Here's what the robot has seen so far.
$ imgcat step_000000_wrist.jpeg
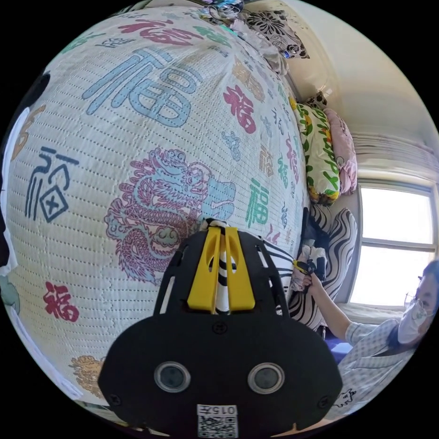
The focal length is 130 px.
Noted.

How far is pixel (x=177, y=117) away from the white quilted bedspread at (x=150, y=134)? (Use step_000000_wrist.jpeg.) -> 1.8 in
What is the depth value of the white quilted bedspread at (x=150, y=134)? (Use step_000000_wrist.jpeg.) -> 4.6 in
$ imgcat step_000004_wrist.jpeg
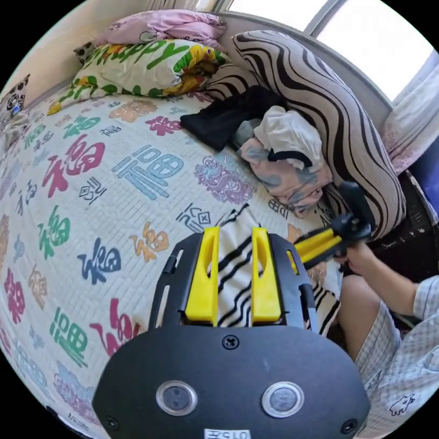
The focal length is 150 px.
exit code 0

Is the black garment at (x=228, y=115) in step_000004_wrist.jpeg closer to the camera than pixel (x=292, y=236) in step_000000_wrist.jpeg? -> yes
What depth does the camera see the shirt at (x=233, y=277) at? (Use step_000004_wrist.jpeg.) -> 9.9 in
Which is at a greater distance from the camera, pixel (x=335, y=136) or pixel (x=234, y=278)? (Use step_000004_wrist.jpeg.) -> pixel (x=335, y=136)
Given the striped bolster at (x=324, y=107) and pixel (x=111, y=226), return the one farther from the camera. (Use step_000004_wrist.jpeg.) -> the striped bolster at (x=324, y=107)
